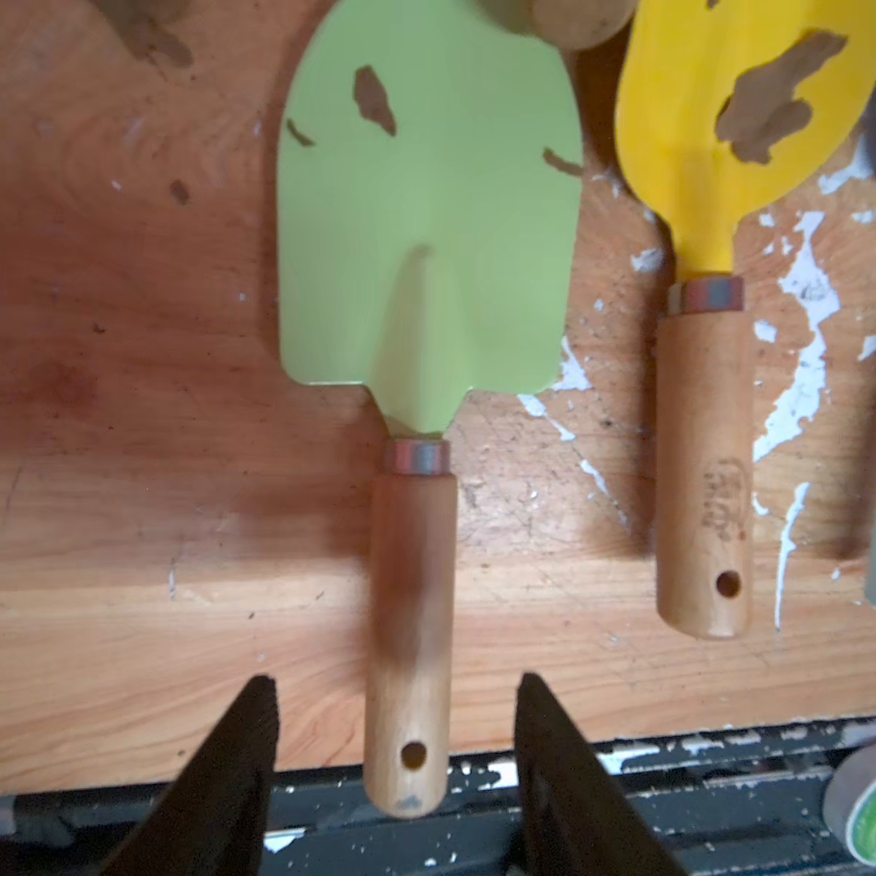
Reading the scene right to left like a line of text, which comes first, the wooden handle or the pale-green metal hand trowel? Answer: The wooden handle.
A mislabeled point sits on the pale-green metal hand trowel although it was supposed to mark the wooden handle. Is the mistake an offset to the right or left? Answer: Left.
